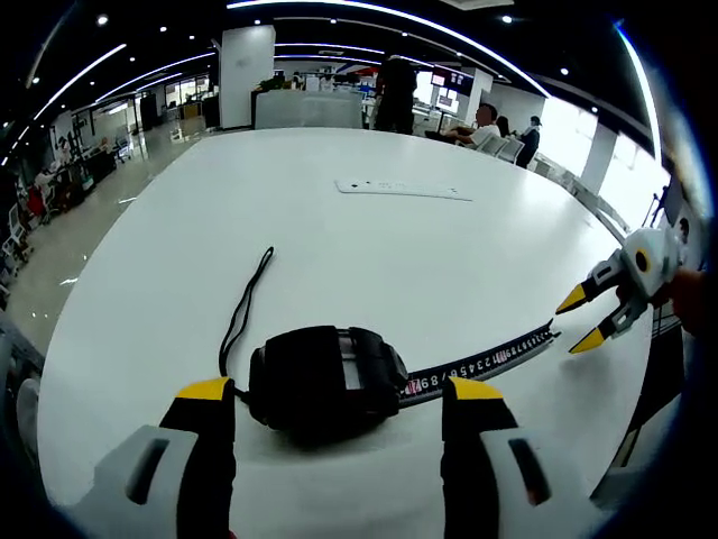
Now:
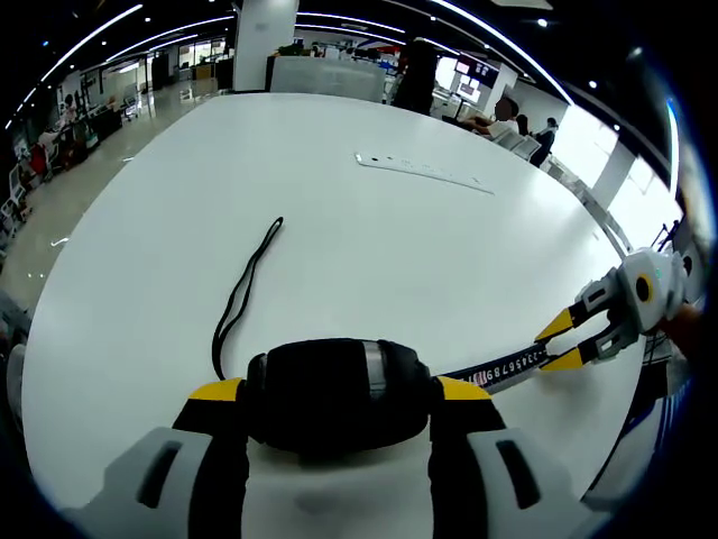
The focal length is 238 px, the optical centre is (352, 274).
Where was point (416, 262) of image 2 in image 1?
[399, 274]
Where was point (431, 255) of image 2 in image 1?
[413, 266]
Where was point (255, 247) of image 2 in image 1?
[250, 275]
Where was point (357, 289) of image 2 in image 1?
[343, 303]
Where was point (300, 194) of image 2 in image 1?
[289, 225]
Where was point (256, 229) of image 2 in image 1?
[251, 259]
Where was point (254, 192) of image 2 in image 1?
[248, 227]
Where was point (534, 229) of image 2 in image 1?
[521, 228]
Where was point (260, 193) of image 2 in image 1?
[254, 227]
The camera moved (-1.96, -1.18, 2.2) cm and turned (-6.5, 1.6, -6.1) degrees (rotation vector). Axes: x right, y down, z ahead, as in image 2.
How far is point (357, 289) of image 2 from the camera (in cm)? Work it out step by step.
In image 1: (343, 303)
Lens distortion: small
Corrected for the turn = (343, 303) rotated by (6.5, -1.6, 6.1) degrees = (335, 274)
Shift in x = 335 - 357 = -22 px
Pixels from centre = 335 - 352 = -17 px
Depth = (focal length · move right - pixels from centre · move ahead) / shift = (238 · (-1.96) - (-17) · 2.2) / (-22) = (-466.48 - (-37.4)) / (-22) = -429.08 / (-22) = 19.5 cm
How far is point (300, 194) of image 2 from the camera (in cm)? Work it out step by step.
In image 1: (289, 225)
Lens distortion: small
Corrected for the turn = (289, 225) rotated by (6.5, -1.6, 6.1) degrees = (287, 188)
Shift in x = 287 - 300 = -13 px
Pixels from centre = 287 - 352 = -65 px
Depth = (focal length · move right - pixels from centre · move ahead) / shift = (238 · (-1.96) - (-65) · 2.2) / (-13) = (-466.48 - (-143)) / (-13) = -323.48 / (-13) = 24.9 cm
